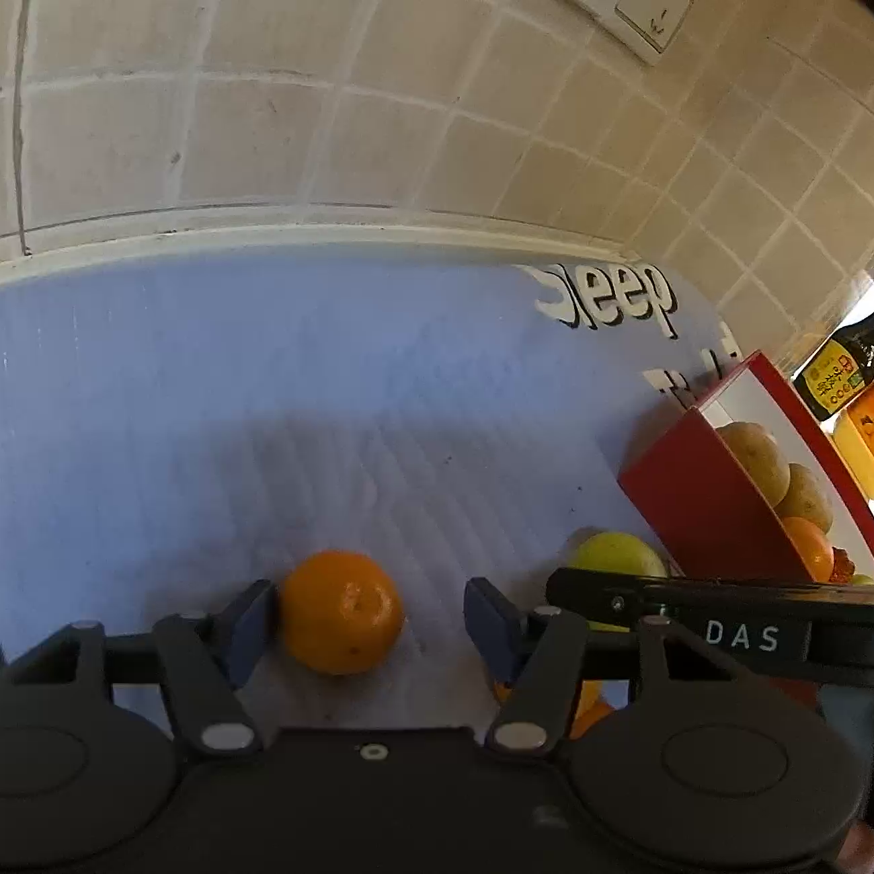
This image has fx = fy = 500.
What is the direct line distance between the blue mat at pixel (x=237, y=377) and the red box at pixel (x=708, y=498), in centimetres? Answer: Approx. 23.2 cm
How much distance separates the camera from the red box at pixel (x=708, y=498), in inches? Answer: Approx. 8.4 in
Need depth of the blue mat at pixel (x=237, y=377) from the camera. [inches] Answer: Approx. 7.9 in
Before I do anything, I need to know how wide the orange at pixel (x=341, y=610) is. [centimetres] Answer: Approx. 3.7 cm
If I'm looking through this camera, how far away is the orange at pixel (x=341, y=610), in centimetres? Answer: Approx. 14.0 cm
